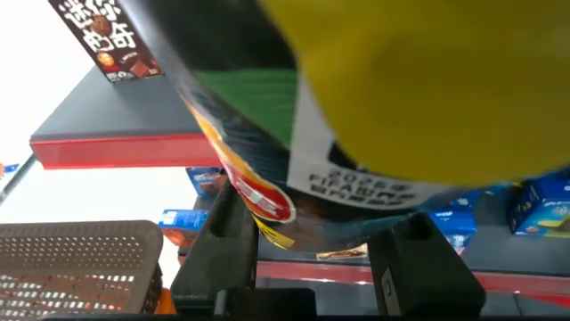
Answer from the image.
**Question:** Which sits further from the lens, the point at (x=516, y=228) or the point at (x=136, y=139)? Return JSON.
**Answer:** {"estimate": "point at (x=516, y=228)"}

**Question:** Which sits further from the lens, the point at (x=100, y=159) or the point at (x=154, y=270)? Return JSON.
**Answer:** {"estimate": "point at (x=100, y=159)"}

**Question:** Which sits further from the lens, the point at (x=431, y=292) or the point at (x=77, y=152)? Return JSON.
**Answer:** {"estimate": "point at (x=77, y=152)"}

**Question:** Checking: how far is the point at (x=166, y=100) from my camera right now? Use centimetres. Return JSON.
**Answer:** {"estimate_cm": 37.0}

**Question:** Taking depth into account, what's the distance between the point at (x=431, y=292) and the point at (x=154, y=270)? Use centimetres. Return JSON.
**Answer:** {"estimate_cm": 30.6}

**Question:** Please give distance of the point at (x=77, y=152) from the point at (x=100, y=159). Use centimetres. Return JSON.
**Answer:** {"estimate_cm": 3.0}

